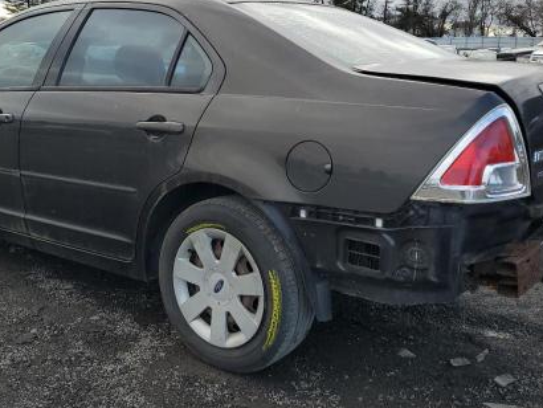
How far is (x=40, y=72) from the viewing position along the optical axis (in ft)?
10.9

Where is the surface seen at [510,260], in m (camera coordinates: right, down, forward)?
(0.83, 0.19, 2.32)

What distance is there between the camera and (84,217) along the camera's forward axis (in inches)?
123

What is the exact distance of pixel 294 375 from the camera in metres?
2.74

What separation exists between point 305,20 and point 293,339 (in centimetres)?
148

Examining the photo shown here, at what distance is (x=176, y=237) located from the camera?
275 cm

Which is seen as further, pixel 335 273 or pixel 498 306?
pixel 498 306

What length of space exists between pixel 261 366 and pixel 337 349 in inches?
18.6

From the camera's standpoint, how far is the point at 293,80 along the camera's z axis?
2532mm

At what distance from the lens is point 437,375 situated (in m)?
2.77

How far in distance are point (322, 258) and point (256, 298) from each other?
0.37 m

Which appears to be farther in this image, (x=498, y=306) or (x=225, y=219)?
(x=498, y=306)

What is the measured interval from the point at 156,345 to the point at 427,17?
72444mm

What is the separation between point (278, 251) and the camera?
2462mm

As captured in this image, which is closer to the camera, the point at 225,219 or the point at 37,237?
the point at 225,219

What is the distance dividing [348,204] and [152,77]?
1172 mm

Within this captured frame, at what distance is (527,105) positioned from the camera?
2.36 meters

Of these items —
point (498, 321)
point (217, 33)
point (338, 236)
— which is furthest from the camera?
point (498, 321)

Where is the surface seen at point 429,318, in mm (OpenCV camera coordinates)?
(780, 563, 3304)

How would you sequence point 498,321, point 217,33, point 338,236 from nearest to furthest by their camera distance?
point 338,236, point 217,33, point 498,321

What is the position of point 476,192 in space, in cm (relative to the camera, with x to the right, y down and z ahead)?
(68, -4, 221)

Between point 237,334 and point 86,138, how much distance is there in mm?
1151

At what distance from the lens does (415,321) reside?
3265 mm
